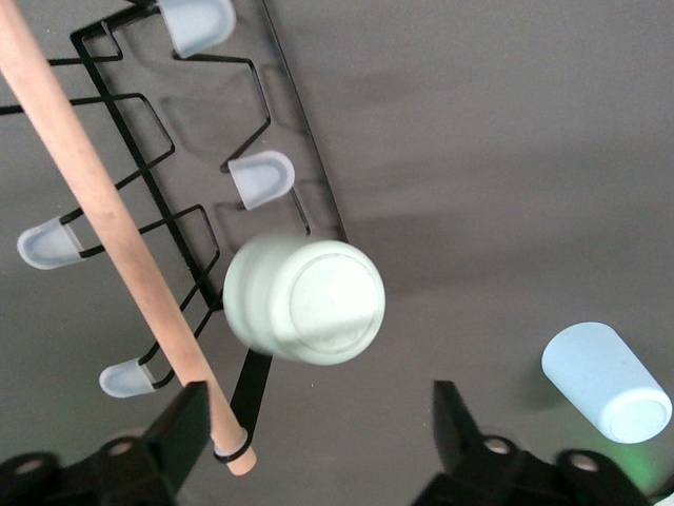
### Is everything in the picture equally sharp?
No, the pale cup near the middle looks blurred along its left side.

### How long would a straight line from the light blue cup at (x=607, y=382) to the point at (x=285, y=162) be (centimetres)? Digits only.
31.9

### Estimate the distance between the camera and the rod at (x=117, y=231). In centimetres, please. Digits only.
15.5

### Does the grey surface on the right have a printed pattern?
No, it is plain grey with only soft shadows on it.

### For this image, determine the depth of the point at (x=305, y=299). In centimetres, please. Digits only.
18.6

### Can you tell how far the point at (x=502, y=144) is from the camera (centimetres)? Digits only.
31.4

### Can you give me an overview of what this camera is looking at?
A black wire rack with translucent white tips sits on a plain grey surface, with a pale cup at its edge and a light wooden rod in front of it. A light blue cup lies on its side off to the right. Dark gripper parts show along the bottom of the view.

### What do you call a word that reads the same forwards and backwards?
A palindrome

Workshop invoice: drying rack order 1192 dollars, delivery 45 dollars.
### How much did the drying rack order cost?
The drying rack order cost 1192 dollars.

